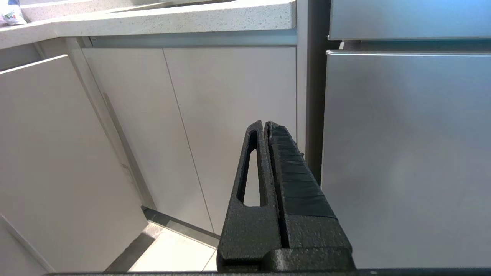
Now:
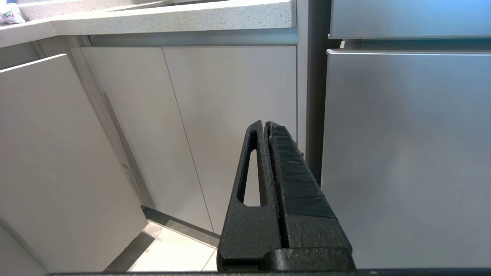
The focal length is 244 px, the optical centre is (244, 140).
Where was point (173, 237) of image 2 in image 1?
[173, 238]
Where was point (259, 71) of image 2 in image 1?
[259, 71]
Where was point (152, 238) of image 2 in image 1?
[153, 239]
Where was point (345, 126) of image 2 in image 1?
[344, 126]
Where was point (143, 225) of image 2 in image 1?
[143, 225]
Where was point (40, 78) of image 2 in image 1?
[41, 79]
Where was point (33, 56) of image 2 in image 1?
[34, 57]
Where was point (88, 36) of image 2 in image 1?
[89, 38]
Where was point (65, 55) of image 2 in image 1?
[66, 56]
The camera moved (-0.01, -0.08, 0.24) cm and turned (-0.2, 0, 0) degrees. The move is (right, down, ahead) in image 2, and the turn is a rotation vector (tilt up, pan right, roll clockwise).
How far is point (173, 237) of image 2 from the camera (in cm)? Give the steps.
Same point in image 1: (173, 238)
Lens distortion: small
Without the rotation = (173, 238) rotated by (0.2, 0, 0) degrees = (173, 237)
Shift in x = 173 - 173 = 0 px, too small to triangulate
Depth by eye: about 98.2 cm
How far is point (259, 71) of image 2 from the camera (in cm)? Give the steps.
Same point in image 1: (259, 71)
Lens distortion: small
Without the rotation = (259, 71) rotated by (0.2, 0, 0) degrees = (259, 70)
Shift in y = 70 - 71 = -1 px, too small to triangulate
Depth by eye: about 47.7 cm
